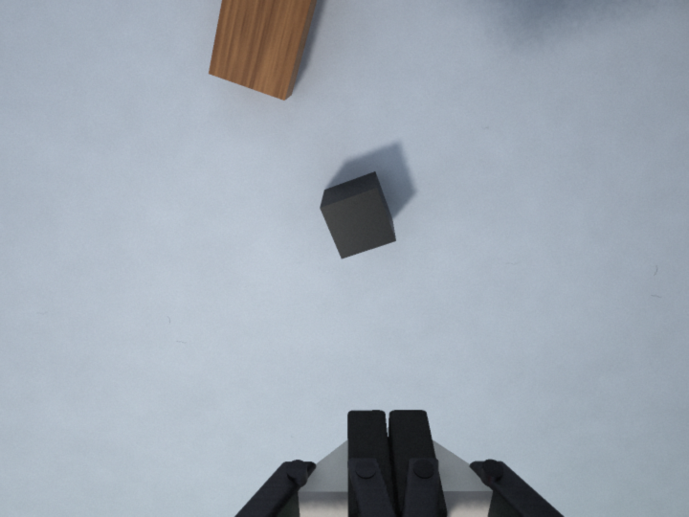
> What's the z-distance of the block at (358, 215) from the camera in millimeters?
Approximately 243mm
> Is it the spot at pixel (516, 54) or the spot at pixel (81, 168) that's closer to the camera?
The spot at pixel (516, 54)
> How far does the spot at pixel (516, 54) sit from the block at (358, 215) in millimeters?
Approximately 118mm
